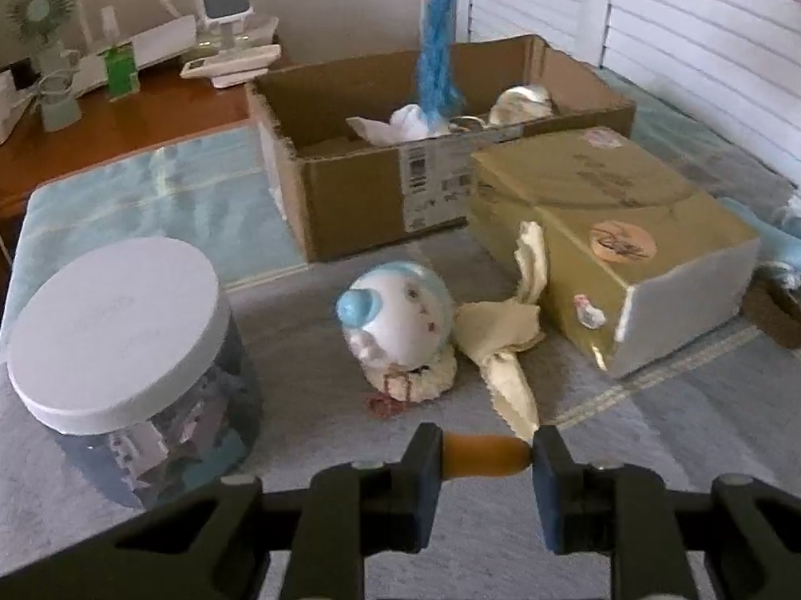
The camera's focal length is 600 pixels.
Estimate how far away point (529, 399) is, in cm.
25.6
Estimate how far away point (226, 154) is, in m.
0.42
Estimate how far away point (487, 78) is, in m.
0.45
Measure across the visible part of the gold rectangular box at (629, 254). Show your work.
Real size ≈ 14.3 cm
Endpoints: (512, 143), (708, 329)
Size in the image = √((708 - 512)² + (329 - 143)²) = 270 px
